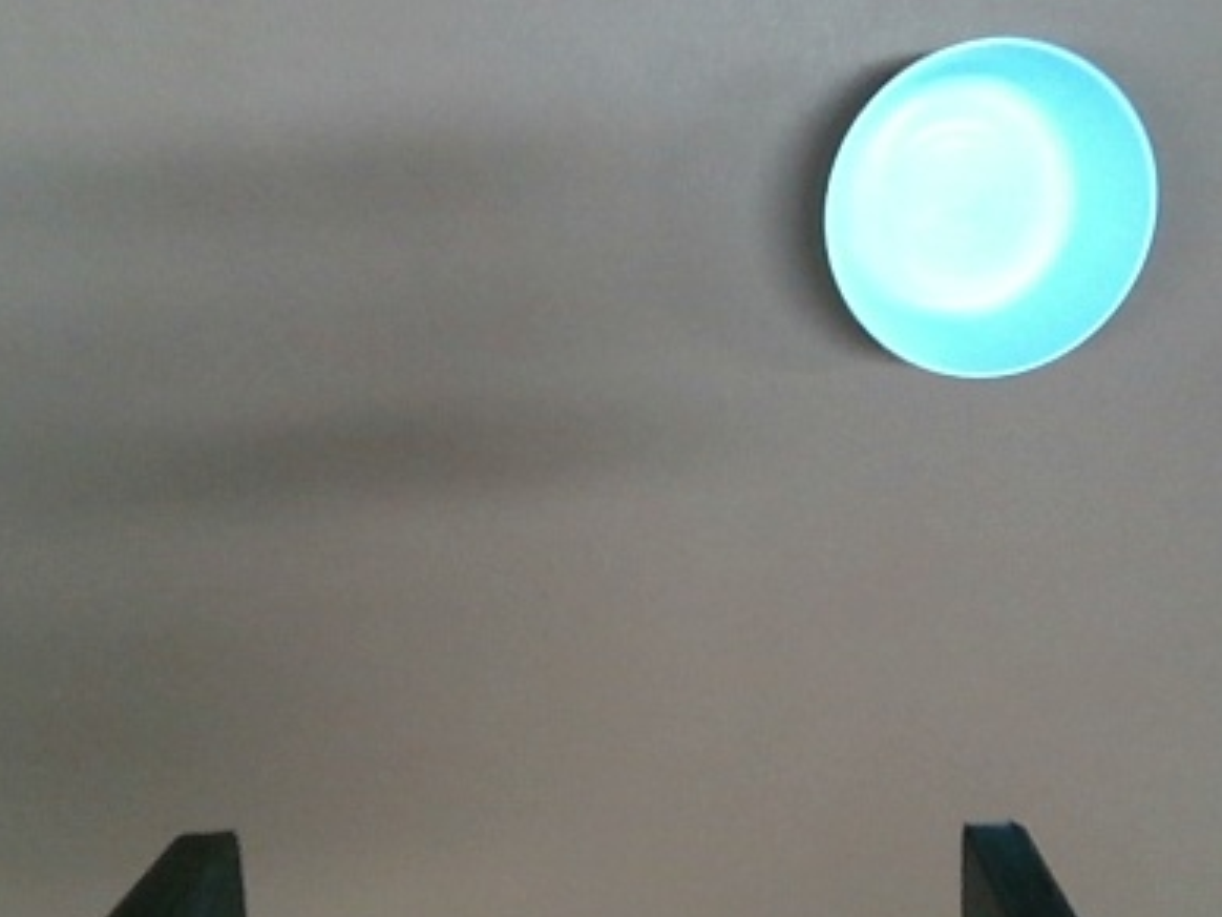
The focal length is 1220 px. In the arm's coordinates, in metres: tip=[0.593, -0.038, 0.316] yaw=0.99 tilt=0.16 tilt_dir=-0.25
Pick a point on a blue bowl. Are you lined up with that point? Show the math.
Blue bowl: at (987, 209)
Where the gripper would land: (604, 344)
Offset right in the image: about 0.145 m
Offset up in the image: about 0.050 m
Image right, in the arm's axes = (cos(yaw), sin(yaw)) = (cos(0.99), sin(0.99)) = (0.549, 0.836)
Image up, in the arm's axes = (-sin(yaw), cos(yaw)) = (-0.836, 0.549)
Move = offset right * image right + offset up * image up = 0.145 * (0.549, 0.836) + 0.050 * (-0.836, 0.549) = (0.038, 0.149) m
Goal = tip + move = (0.593, -0.038) + (0.038, 0.149) = (0.631, 0.111) m
Distance to move = sqrt(0.038^2 + 0.149^2) = 0.154 m
Lined up (within 0.02 m)? 0.154 >= 0.02, so no
